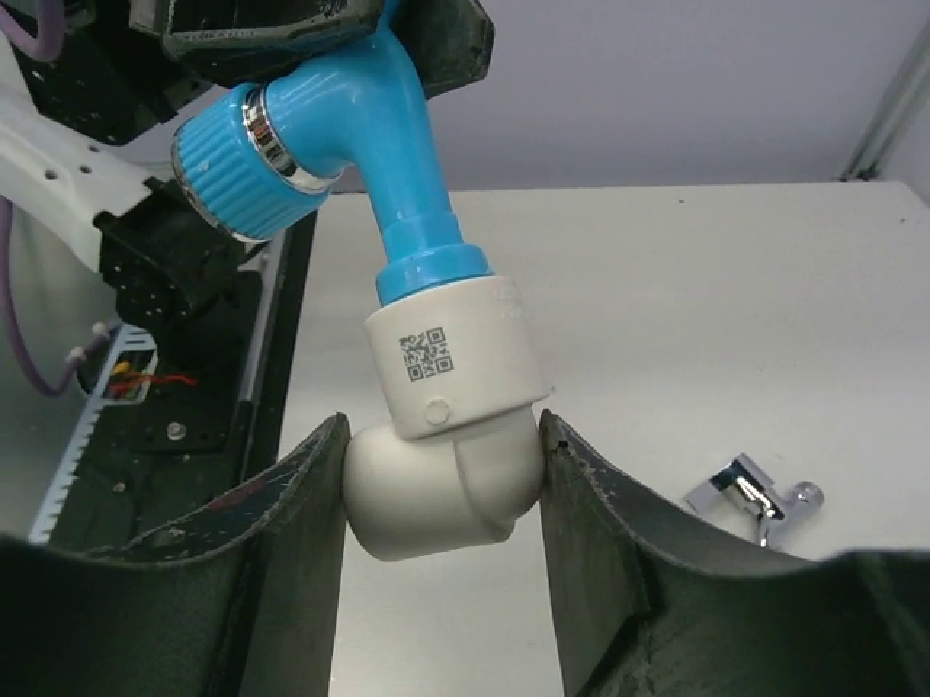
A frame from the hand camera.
If y coordinates were measured upward from the bottom edge of the photo, which of the white elbow fitting or the bright blue faucet would have the smaller y? -> the white elbow fitting
If the picture were gradually cropped from its left side, which of the bright blue faucet or the white elbow fitting would survive longer? -> the white elbow fitting
If the white elbow fitting and the bright blue faucet exchange spots in this image, where does the bright blue faucet sit relative to the white elbow fitting, right or left? -> right
